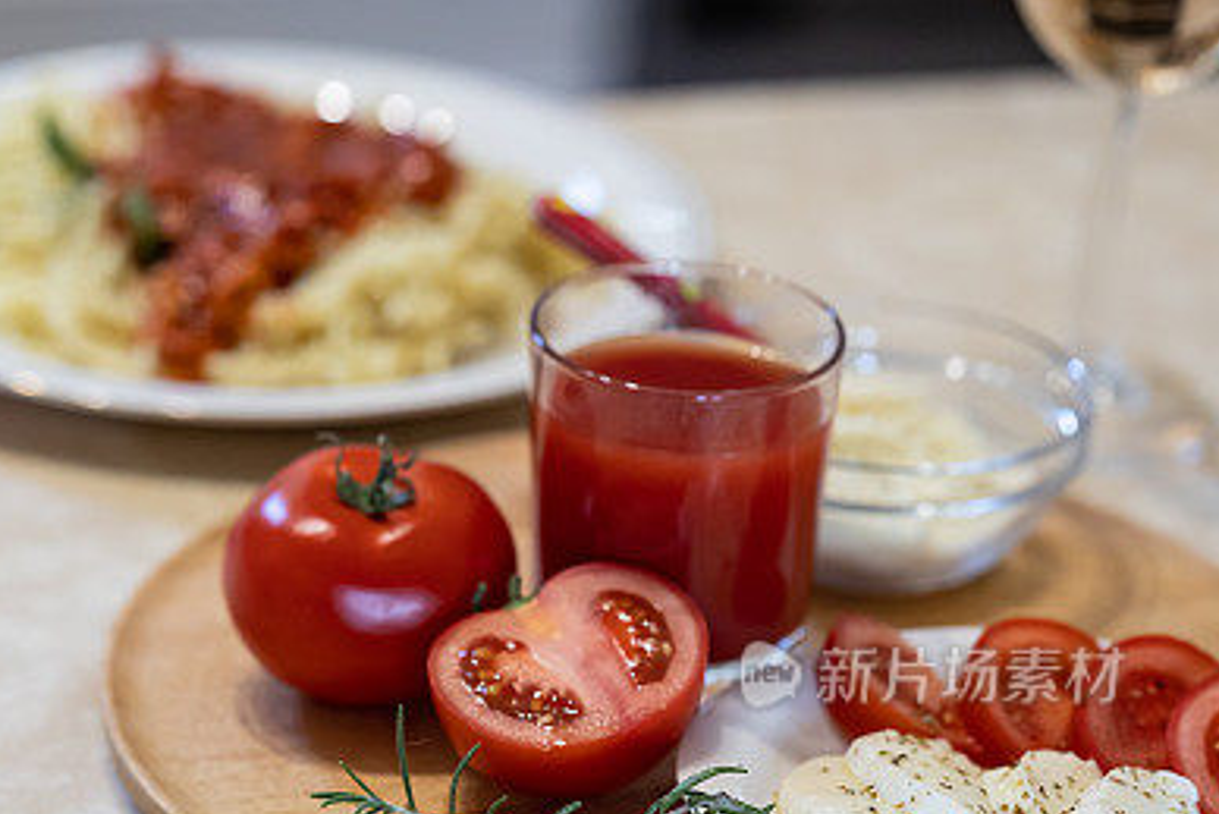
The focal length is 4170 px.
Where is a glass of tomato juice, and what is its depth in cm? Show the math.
Position in the image: (686, 435)
Opposite edges: (636, 265), (749, 642)
Size in pixels = sqrt((749 - 636)**2 + (642 - 265)**2) = 394 px
True size ~ 9.9 cm
Depth = focal length * true size / size in pixels = 4170 * 9.9 / 394 = 104.8 cm
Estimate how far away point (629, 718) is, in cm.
98.3
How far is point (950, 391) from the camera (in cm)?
118.4
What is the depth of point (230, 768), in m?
1.028
